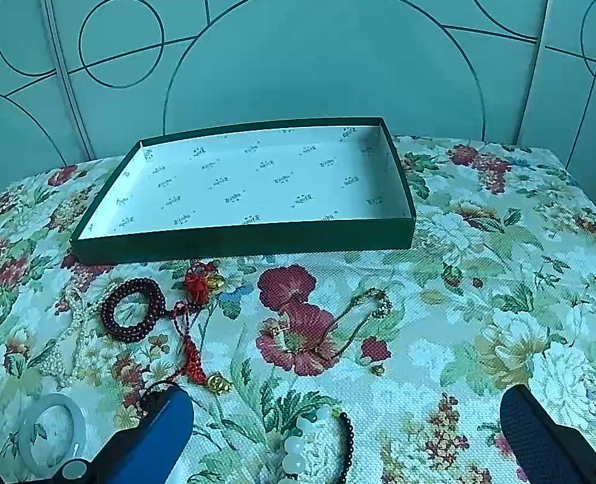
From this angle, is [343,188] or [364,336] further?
[343,188]

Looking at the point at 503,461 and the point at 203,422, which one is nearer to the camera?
the point at 503,461

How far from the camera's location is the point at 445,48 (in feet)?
1.435

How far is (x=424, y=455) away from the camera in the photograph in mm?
188

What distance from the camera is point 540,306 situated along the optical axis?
0.261 meters

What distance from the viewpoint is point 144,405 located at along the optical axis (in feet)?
0.752

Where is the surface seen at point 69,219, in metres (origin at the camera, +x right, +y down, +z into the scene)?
(-0.297, -0.037, 0.418)

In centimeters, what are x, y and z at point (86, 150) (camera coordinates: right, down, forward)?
(-38.1, -17.2, 57.5)

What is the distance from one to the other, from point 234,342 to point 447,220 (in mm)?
232

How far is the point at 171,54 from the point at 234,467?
0.512 metres

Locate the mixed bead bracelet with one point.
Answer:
[314,472]

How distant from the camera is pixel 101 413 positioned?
0.740 feet

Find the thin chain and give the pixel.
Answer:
(341, 325)

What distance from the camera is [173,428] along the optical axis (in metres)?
0.096

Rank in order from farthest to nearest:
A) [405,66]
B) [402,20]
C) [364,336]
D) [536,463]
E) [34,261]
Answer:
[405,66]
[402,20]
[34,261]
[364,336]
[536,463]

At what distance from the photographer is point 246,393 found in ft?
0.763

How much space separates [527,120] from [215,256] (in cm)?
50.6

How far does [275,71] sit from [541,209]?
1.273ft

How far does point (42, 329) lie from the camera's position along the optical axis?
11.39 inches
